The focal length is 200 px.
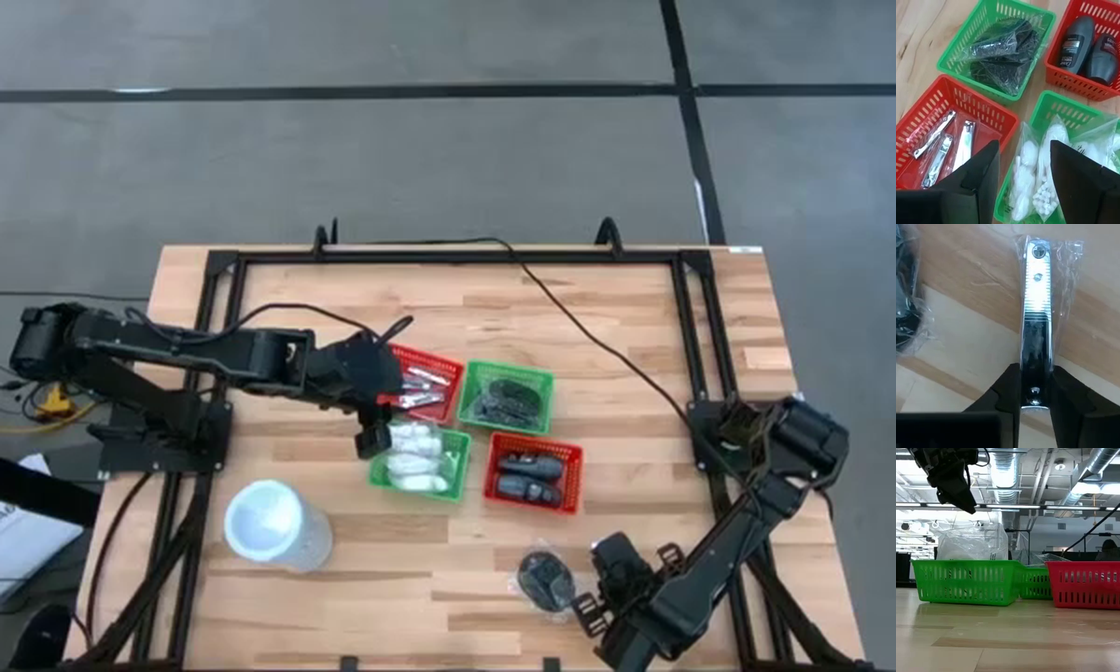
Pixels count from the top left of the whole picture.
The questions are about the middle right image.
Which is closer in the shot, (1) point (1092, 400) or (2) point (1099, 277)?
(1) point (1092, 400)

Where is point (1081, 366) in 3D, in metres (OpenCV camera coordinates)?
(0.039, 0.016, 0.105)

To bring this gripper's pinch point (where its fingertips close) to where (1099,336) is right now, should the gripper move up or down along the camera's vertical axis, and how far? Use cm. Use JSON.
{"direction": "up", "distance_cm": 1.9}

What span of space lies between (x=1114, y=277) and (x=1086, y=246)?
21 mm

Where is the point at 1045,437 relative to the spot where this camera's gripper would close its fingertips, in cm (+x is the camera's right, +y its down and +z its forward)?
(0.7, 3.8, 0.2)

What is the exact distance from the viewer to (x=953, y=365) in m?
0.103

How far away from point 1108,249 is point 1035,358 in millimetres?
64

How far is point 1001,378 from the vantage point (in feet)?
0.279

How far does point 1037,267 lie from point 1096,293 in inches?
1.29

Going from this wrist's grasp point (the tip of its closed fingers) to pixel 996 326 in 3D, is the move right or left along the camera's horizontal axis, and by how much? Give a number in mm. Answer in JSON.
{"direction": "left", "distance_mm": 20}

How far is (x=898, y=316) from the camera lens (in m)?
0.094

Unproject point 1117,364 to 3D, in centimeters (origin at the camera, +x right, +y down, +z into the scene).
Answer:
(5.9, 1.5, 10.6)

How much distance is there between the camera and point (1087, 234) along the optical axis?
9.6 centimetres

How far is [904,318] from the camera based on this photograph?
0.313 ft

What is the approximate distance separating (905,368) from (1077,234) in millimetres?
107

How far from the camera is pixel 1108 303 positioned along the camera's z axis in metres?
0.101

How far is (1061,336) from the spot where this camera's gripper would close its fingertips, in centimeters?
2.4

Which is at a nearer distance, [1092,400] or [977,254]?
[1092,400]

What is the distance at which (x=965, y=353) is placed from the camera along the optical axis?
102mm

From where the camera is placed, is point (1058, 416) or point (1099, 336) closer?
point (1058, 416)

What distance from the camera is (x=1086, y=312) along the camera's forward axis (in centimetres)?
10.1

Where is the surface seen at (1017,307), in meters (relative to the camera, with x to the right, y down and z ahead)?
(0.005, -0.014, 0.100)

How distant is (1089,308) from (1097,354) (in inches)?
0.96

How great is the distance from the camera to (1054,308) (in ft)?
0.329

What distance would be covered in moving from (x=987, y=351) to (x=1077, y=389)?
4.8 cm
